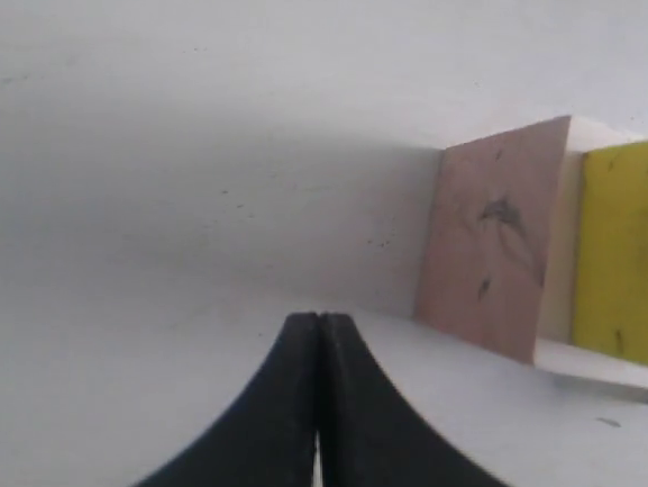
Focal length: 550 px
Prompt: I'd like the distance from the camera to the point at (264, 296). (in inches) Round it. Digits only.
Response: 9

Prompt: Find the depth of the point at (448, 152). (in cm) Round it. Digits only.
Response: 25

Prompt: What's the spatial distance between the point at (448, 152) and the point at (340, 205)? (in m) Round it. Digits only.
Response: 0.06

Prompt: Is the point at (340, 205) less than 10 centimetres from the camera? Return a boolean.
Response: false

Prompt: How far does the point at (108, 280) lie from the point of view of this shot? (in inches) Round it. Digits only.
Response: 8

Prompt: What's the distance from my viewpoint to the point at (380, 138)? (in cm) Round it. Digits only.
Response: 24

